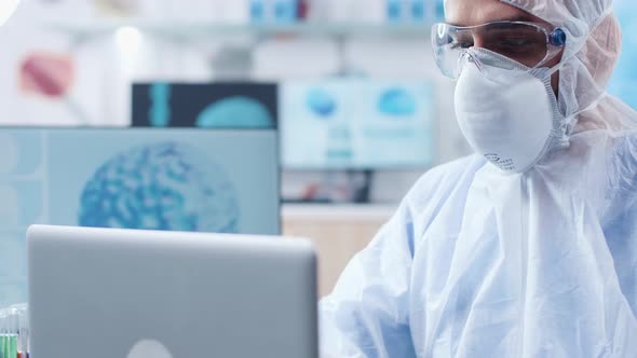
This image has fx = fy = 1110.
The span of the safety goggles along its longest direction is 0.15 m.
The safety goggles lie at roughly 1.23 m from the camera.
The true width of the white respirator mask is 0.13 m.
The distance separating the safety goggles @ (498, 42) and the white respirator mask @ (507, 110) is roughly 0.08 m.
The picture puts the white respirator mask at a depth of 1.22 m.
